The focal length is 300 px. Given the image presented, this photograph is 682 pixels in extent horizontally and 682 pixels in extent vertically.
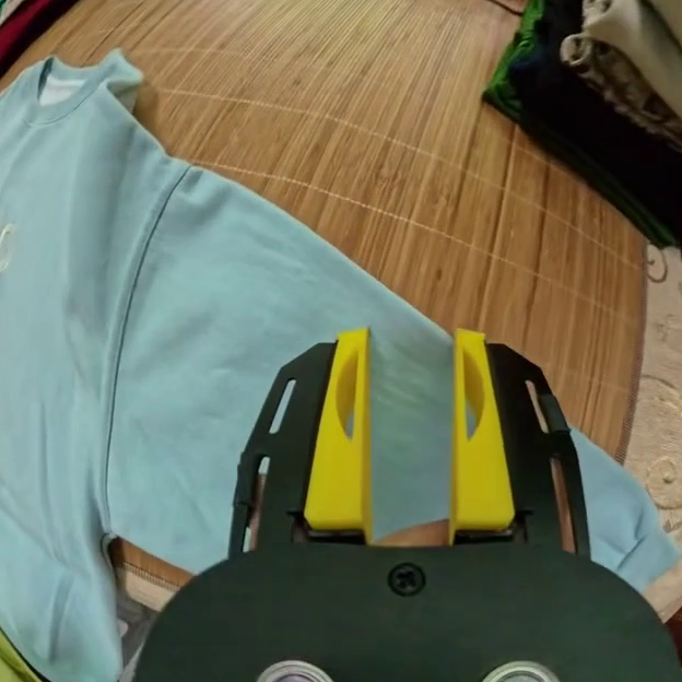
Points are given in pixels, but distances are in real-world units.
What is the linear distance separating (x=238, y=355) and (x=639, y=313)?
42.1 cm

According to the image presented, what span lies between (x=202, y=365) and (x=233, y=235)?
0.318 ft

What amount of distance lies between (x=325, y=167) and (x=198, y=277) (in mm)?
134

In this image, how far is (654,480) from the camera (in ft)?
0.666

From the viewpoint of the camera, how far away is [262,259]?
222 mm

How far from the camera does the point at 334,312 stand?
225 millimetres

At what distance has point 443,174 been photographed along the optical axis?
24.1 cm

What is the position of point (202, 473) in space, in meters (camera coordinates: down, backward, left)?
(0.100, -0.219, 0.112)

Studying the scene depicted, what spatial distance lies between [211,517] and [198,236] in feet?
0.702

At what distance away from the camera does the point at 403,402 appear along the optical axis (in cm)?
22.4

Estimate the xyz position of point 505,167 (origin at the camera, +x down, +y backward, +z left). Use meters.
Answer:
(-0.176, -0.244, -0.154)

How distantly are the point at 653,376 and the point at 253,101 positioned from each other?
52.3cm

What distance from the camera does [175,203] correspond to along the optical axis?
0.213 metres

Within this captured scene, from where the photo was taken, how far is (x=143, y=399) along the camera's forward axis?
21.4cm

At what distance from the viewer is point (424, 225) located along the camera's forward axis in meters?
0.239

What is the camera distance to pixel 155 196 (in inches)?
8.58

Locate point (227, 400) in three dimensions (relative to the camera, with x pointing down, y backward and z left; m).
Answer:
(0.043, -0.222, 0.085)

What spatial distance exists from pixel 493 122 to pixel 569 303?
0.208 metres
